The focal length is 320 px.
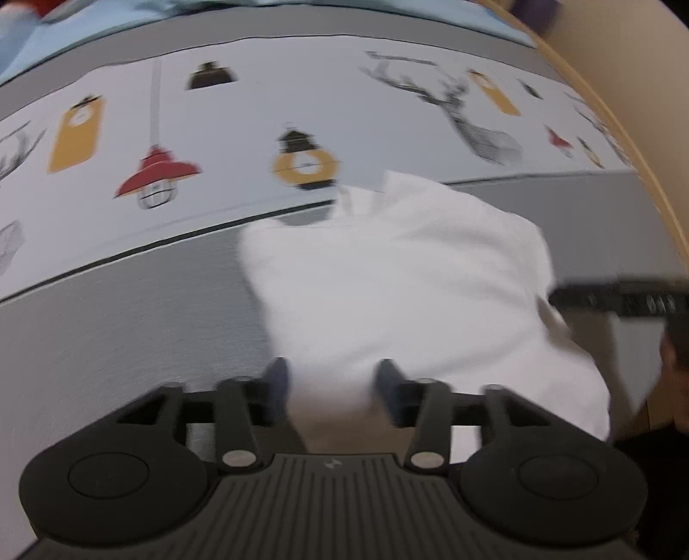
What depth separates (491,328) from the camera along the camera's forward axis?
0.620ft

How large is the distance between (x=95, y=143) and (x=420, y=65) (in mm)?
456

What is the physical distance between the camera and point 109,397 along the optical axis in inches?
6.50

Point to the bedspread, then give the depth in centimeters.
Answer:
(129, 336), 18.4 centimeters

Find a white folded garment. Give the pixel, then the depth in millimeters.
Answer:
(400,279), 190 millimeters

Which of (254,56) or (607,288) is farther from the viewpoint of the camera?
(254,56)

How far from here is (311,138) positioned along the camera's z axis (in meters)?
0.283

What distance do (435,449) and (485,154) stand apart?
0.375m

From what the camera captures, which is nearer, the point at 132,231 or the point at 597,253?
the point at 132,231

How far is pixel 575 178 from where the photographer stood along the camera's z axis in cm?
38.4

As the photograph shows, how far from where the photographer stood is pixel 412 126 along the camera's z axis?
1.059ft

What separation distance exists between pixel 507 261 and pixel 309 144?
0.661 ft

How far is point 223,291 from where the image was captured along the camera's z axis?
0.691ft

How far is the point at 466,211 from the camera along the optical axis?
20.9 centimetres

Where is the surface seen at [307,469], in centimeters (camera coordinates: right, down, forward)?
(-0.6, 3.7, 5.7)

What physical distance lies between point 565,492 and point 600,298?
0.591ft

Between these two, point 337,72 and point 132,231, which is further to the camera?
point 337,72

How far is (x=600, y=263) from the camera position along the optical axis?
32.2 centimetres

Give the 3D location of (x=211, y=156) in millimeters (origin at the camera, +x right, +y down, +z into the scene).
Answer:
(-110, -117, 253)
